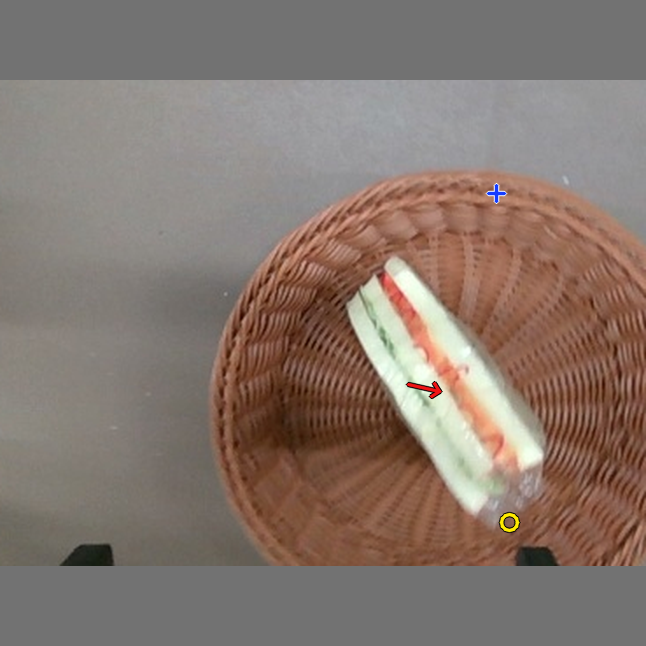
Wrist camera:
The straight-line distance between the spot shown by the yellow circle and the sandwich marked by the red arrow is 15.8 centimetres.
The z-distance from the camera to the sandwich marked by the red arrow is 34.8 centimetres.
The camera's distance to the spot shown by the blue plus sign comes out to 36.4 centimetres.
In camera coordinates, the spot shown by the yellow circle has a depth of 45.0 centimetres.
